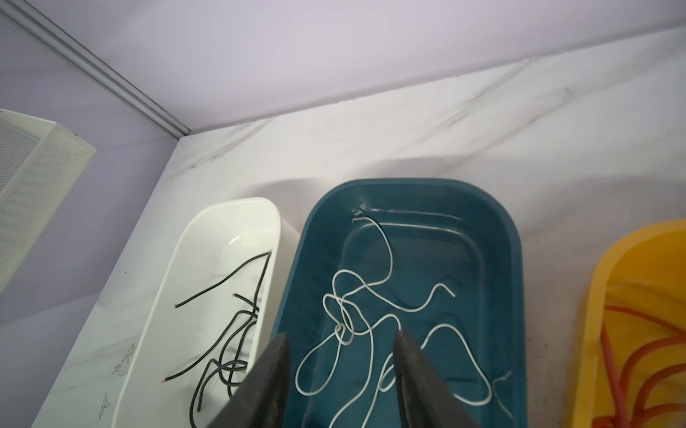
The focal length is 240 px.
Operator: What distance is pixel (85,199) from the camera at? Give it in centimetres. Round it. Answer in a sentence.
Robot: The distance from the camera to pixel (85,199) comes out to 48cm.
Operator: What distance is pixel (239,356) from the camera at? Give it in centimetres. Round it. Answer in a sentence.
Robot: The distance from the camera to pixel (239,356) comes out to 27cm.
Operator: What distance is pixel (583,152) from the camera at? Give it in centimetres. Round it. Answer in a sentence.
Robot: The distance from the camera to pixel (583,152) comes out to 21cm.
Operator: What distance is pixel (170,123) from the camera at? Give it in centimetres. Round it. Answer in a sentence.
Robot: The distance from the camera to pixel (170,123) comes out to 60cm.
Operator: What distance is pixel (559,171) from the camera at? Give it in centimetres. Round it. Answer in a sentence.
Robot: The distance from the camera to pixel (559,171) comes out to 21cm.
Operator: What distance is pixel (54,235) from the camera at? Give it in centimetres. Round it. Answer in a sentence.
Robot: The distance from the camera to pixel (54,235) comes out to 44cm.
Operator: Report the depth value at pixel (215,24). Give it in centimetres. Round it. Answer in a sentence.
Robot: Seen from the camera, pixel (215,24) lies at a depth of 35cm.
